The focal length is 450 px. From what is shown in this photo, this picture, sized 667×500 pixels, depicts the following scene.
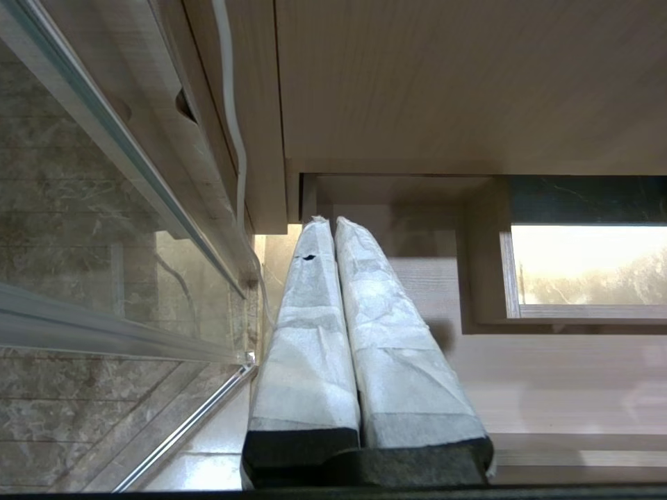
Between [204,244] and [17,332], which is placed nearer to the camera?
[17,332]

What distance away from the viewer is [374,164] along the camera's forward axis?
20.80 inches

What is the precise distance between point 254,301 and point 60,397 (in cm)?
39.6

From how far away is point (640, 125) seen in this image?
442mm

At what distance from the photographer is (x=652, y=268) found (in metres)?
0.742

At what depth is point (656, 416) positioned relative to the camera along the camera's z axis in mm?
696

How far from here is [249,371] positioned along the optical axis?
31.79 inches

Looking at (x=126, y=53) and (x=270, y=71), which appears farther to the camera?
(x=270, y=71)

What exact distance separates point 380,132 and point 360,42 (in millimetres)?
130

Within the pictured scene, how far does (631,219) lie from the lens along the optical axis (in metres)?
0.764

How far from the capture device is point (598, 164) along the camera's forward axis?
0.530m

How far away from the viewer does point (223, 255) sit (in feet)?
1.934

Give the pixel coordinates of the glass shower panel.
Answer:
[22,242]

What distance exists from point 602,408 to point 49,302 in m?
0.741

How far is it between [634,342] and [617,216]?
19.6 cm

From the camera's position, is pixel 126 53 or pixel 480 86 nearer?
pixel 126 53

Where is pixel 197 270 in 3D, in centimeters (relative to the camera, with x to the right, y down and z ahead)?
(-15.2, 2.3, 48.0)

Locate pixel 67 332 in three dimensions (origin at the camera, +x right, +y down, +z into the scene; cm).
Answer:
(-13.4, 4.1, 21.1)
